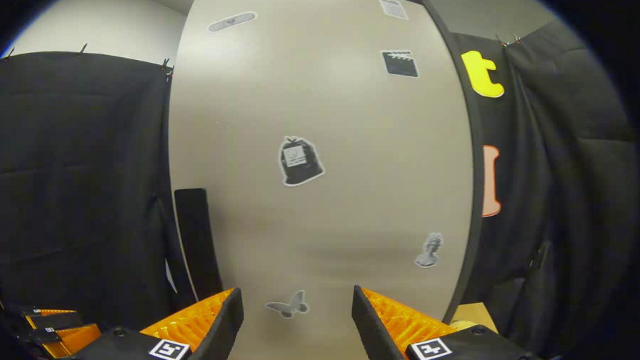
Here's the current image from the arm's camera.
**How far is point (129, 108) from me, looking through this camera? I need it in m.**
0.950 metres

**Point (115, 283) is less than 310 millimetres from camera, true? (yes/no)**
no

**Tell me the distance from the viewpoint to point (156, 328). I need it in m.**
0.069 metres

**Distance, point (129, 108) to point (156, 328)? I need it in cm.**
148.4 centimetres

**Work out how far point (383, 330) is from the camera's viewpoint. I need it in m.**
0.089 metres

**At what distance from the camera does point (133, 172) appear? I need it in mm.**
952 millimetres

